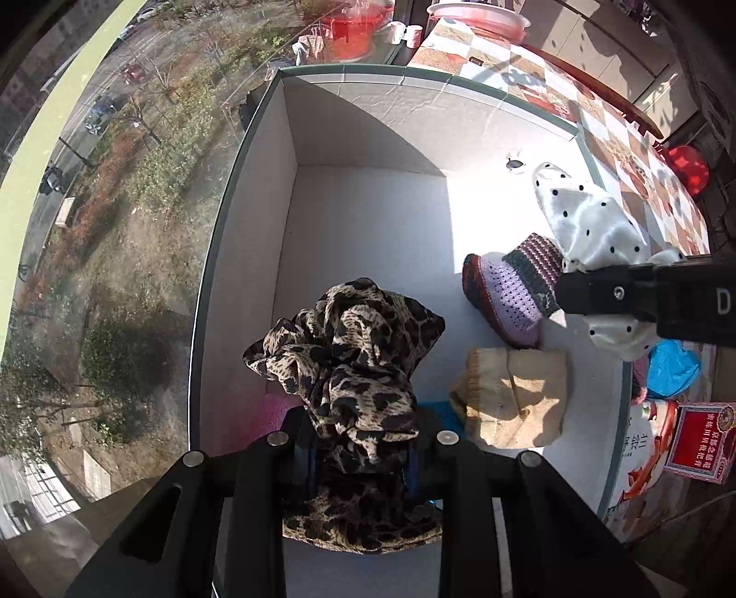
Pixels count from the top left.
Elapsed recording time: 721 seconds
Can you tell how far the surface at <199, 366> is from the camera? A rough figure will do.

approx. 88 mm

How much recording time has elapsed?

721 seconds

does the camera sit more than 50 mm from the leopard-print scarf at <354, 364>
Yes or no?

yes

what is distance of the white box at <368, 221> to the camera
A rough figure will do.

approx. 199 mm

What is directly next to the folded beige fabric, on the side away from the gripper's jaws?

A knitted bootie-shaped item

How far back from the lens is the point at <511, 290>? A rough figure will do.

approx. 156 mm

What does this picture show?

A gripper holds a bunched-up animal-print cloth over a pale, shallow box of fabric items beside a window overlooking trees and parked cars.

